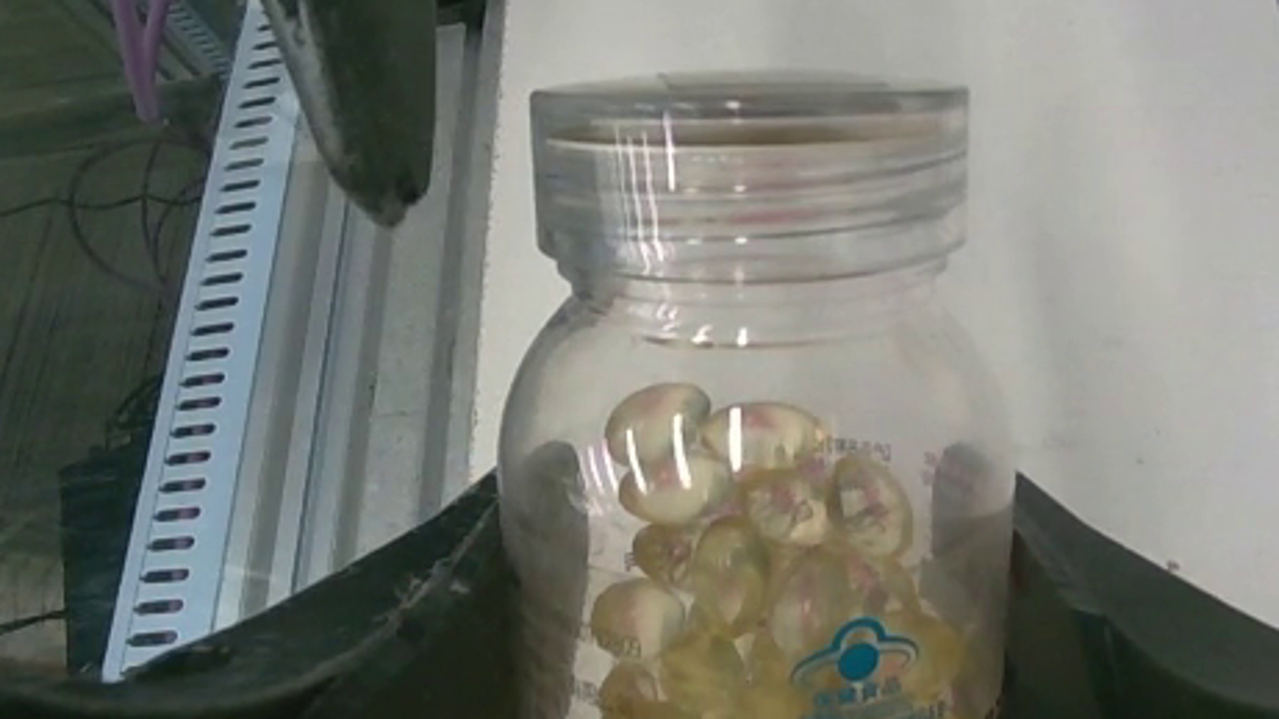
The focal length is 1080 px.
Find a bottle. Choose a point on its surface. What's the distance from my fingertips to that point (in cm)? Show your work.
Where the fingertips would meet: at (762, 463), depth ≈ 14.9 cm
Bottle: at (758, 467), depth ≈ 8.7 cm
Forward = object depth − fingertip depth = 8.7 − 14.9 = -6.2 cm
Right of the fingertips ≈ 0.0 cm
Down from the fingertips ≈ -0.7 cm
Straight-line distance = √(forward² + right² + down²) = √((-6.2)² + 0.0² + (-0.7)²) = 6.2 cm
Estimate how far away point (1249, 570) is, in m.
0.332
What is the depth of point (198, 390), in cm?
40.7
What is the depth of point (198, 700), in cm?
6.1
